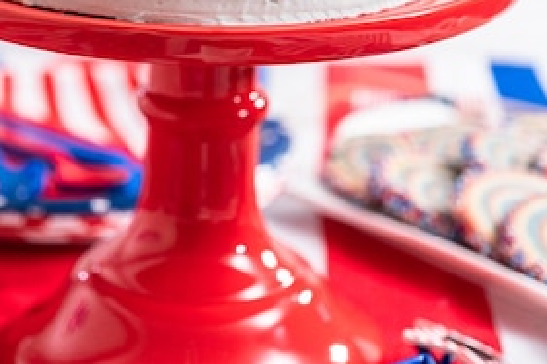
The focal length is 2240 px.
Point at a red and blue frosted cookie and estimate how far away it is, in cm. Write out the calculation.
Location: (493, 203)
Edge pixels: (460, 234), (528, 170)
Size in pixels = √((528 − 460)² + (234 − 170)²) = 93 px
Real size ≈ 3.9 cm
Depth = focal length × real size ÷ size in pixels = 2240 × 3.9 ÷ 93 = 93.9 cm
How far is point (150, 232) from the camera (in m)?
0.850
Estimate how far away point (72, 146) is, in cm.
101.8
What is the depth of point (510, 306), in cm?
90.0
